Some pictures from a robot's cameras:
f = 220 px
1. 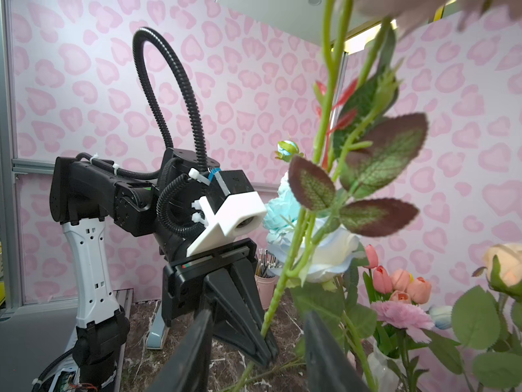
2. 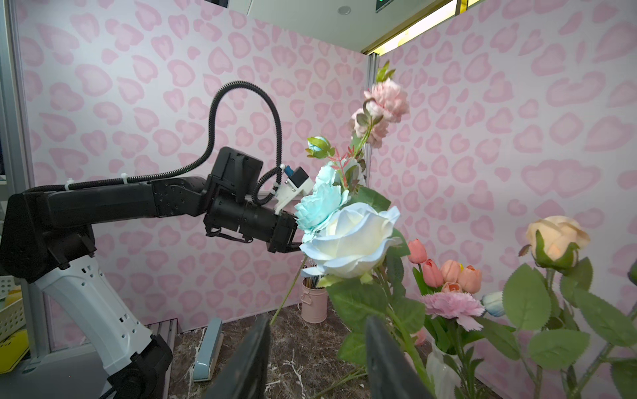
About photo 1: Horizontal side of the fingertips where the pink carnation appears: right
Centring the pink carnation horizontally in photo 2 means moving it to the left.
